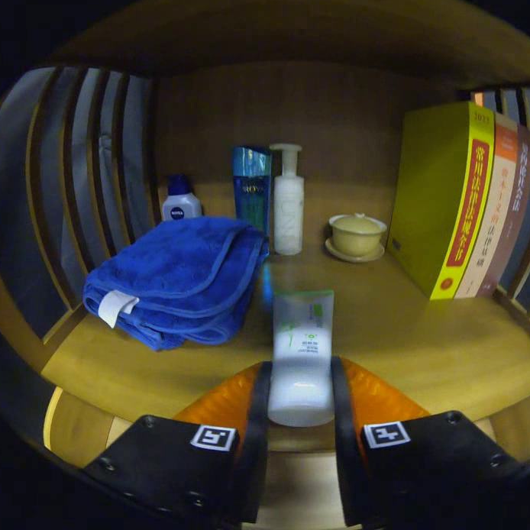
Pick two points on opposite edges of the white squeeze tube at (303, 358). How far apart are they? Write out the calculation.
Physical size ≈ 3.2 cm
Edge pixels: (273, 358), (331, 358)
Size in pixels = 331 - 273 = 58 px
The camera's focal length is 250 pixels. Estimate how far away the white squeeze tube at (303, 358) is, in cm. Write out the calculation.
Depth = focal length · physical size / size in pixels = 250 · 3.2 / 58 = 13.8 cm
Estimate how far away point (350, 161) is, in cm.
36.2
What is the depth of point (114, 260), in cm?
21.9
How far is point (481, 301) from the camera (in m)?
0.280
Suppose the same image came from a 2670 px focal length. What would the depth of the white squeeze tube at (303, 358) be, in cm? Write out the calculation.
Depth = focal length · physical size / size in pixels = 2670 · 3.2 / 58 = 147.3 cm
